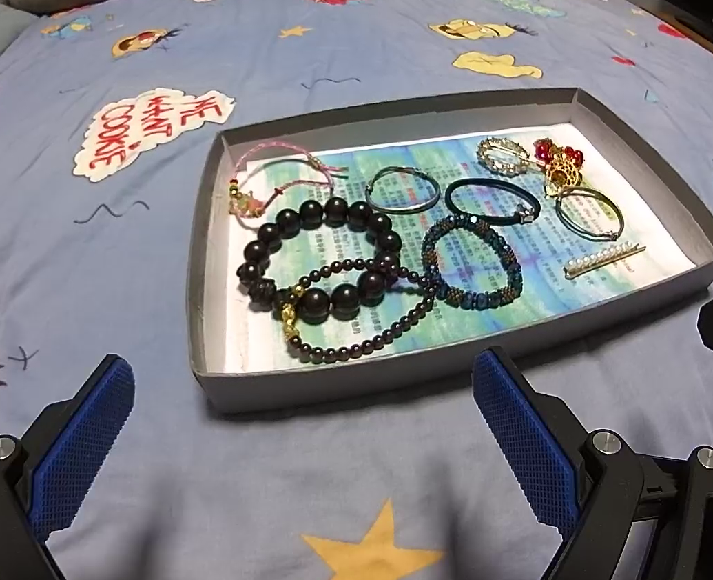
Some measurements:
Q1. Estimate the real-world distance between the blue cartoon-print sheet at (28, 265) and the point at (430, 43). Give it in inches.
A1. Close to 18.5 in.

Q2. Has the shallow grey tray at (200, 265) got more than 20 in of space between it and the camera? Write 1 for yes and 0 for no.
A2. 0

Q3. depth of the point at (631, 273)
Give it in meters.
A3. Roughly 0.212 m.

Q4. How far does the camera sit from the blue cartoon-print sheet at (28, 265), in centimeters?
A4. 22.6 cm.

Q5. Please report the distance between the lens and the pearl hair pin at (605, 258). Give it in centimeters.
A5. It's 21.9 cm away.

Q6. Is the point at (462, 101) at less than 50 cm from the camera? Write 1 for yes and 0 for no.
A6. 1

